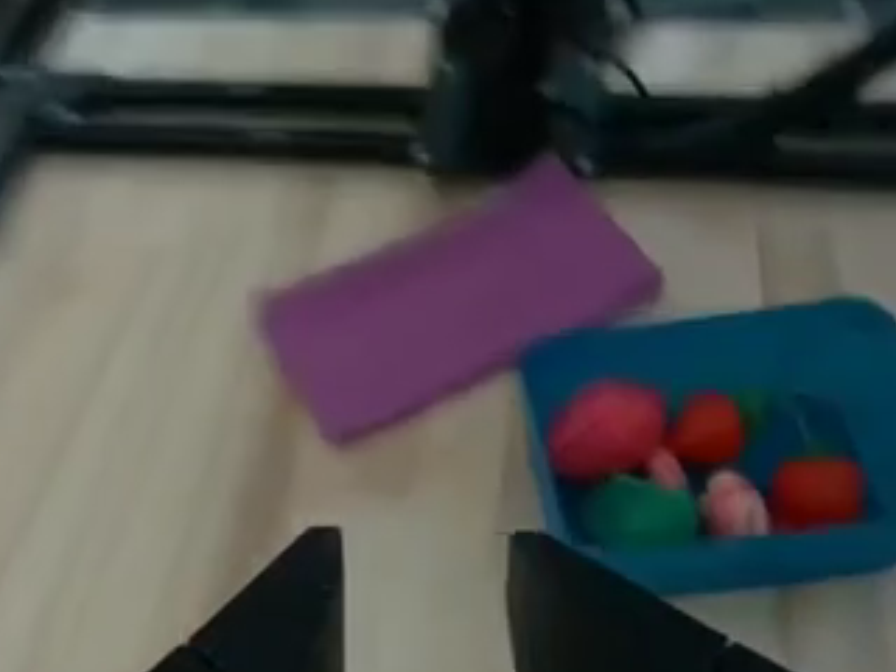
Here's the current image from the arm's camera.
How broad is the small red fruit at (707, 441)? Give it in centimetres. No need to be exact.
3
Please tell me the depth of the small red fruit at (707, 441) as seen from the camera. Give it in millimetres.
450
